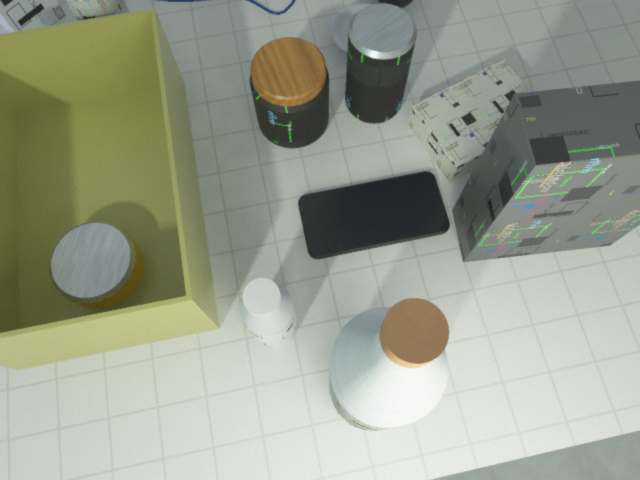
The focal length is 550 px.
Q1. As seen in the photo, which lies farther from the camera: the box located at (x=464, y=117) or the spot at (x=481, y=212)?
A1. the box located at (x=464, y=117)

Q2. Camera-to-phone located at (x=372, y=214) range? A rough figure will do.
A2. about 59 cm

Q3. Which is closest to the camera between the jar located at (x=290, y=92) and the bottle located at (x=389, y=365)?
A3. the bottle

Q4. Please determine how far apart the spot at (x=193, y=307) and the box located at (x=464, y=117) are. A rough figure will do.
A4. about 35 cm

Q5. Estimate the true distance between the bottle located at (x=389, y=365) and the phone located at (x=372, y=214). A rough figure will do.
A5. about 32 cm

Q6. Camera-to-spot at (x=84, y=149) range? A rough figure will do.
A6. about 62 cm

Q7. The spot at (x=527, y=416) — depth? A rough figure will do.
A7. about 52 cm

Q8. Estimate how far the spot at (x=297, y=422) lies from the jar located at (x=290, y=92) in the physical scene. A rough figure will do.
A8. about 32 cm

